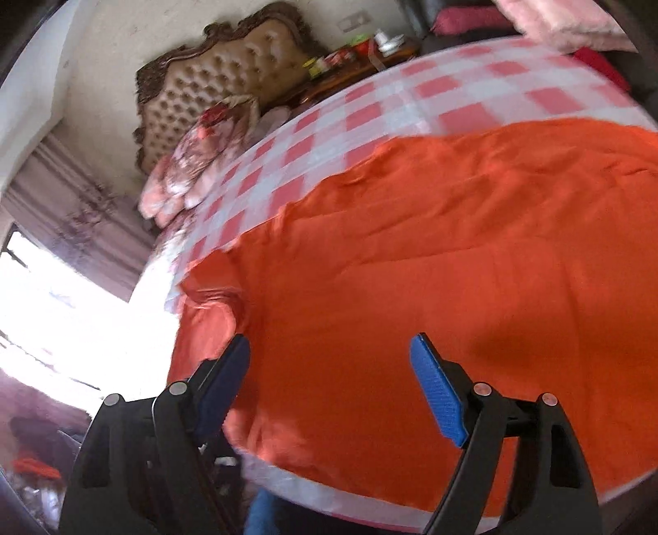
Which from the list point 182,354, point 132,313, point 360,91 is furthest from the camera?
point 132,313

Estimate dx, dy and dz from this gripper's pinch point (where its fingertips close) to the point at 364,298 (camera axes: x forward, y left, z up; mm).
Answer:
(32, -20, 20)

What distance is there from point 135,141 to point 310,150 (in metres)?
2.436

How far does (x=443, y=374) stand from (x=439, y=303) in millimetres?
59

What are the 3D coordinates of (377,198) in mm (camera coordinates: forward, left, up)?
(196, -38, 60)

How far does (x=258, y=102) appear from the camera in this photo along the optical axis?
1285 mm

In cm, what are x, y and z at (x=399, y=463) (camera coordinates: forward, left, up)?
(10.0, -3.6, -9.8)

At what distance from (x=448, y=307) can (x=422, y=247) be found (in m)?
0.043

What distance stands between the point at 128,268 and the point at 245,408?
293.5 cm

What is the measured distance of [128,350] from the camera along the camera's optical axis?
1.315 metres

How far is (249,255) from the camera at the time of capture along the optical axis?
0.868ft

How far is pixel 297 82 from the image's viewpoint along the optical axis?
115.2 centimetres

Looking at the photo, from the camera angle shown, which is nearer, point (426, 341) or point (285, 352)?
point (426, 341)

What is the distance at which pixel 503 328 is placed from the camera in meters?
0.102

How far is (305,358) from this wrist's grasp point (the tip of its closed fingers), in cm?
4.8

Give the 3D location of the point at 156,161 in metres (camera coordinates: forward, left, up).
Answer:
(1.845, 1.678, 1.081)

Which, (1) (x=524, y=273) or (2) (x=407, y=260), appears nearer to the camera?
(1) (x=524, y=273)

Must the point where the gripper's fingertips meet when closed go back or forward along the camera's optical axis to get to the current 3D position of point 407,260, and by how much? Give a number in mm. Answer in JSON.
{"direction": "forward", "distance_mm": 25}

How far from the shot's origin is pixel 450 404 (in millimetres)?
67

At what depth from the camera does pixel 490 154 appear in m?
0.145

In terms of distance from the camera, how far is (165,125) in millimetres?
1471

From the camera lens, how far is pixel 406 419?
0.111m

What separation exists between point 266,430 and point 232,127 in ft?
4.537

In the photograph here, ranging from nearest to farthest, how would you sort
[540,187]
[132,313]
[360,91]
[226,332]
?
[540,187] < [226,332] < [360,91] < [132,313]

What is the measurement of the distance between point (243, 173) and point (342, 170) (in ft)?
0.975

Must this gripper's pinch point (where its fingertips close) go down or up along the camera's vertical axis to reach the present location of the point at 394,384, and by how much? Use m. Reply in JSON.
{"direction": "down", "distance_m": 0.024}
